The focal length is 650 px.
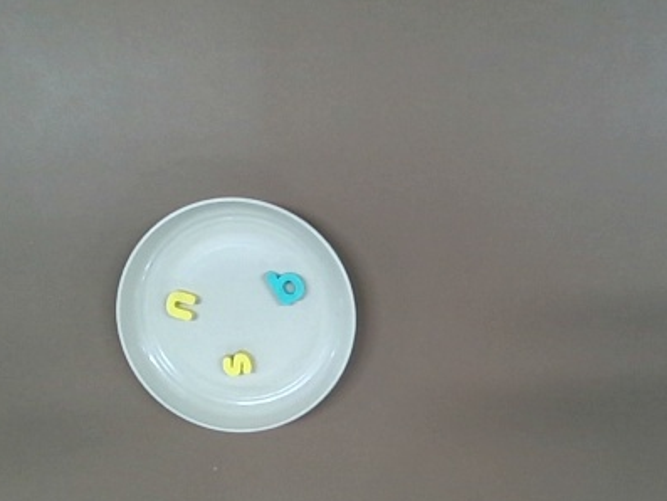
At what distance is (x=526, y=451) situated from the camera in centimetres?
56.1

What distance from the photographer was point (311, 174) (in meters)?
0.54

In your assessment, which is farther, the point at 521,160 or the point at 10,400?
the point at 10,400

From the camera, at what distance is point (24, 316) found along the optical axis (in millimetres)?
568

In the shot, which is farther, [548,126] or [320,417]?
[320,417]

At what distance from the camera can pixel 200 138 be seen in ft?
1.78

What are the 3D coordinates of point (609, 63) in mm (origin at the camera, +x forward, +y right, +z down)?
(520, 217, -147)

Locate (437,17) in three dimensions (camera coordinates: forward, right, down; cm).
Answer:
(52.2, 8.2, -18.1)

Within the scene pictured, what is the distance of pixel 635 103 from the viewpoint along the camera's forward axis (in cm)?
52.3

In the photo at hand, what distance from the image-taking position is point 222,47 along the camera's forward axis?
0.53 metres

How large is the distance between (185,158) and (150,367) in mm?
180

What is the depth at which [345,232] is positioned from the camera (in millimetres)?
546

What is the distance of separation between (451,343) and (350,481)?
155 millimetres

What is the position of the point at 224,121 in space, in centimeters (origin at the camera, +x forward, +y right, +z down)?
(53.9, -8.9, -10.4)

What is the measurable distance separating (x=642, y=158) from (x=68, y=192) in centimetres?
47.5

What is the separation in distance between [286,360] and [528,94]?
29.5cm

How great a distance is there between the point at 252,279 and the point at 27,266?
0.649 ft

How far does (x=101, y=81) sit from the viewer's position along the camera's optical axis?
0.54 m

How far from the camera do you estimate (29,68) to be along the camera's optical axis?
0.54m

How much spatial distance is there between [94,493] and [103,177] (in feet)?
0.95
